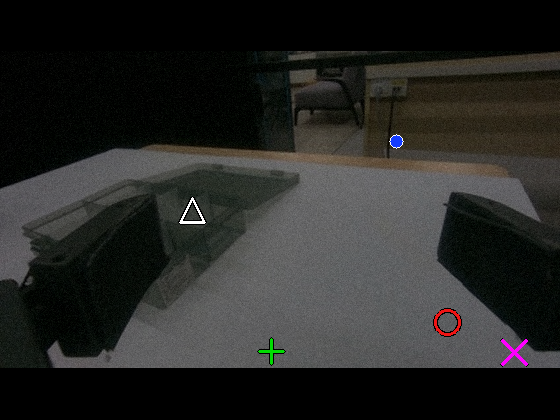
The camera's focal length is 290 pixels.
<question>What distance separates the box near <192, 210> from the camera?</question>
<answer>Depth: 309 mm.</answer>
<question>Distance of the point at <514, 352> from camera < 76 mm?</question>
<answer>nope</answer>
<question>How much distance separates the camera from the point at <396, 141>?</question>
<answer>I'd estimate 1530 mm.</answer>
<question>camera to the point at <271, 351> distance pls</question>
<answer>The point at <271, 351> sits about 190 mm away.</answer>
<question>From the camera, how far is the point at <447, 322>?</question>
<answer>The camera is 192 mm from the point at <447, 322>.</answer>
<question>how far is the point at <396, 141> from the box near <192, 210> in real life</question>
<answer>About 1463 mm apart.</answer>
